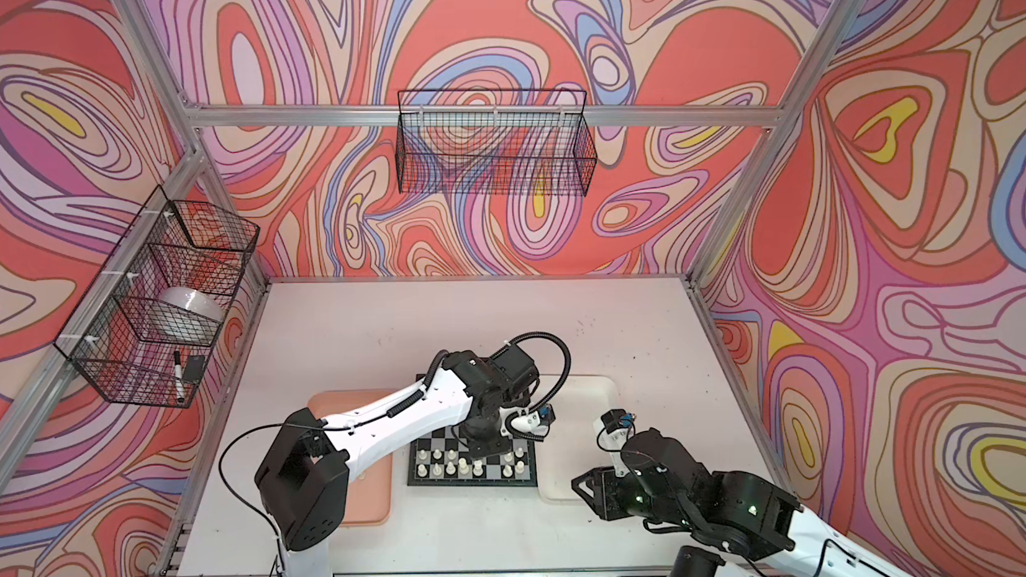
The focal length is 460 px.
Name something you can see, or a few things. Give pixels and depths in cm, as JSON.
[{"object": "white roll in basket", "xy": [186, 313], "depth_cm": 71.1}]
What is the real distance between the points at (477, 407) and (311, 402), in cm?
48.9
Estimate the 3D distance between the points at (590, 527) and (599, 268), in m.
0.701
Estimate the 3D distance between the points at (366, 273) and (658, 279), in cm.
81.6
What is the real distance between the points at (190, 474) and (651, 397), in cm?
99.6
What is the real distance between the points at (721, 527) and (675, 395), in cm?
56.0
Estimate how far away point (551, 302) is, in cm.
122.5
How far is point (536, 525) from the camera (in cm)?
83.7
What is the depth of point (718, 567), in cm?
65.2
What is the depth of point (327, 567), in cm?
62.3
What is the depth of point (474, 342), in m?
1.104
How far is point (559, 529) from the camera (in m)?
0.828
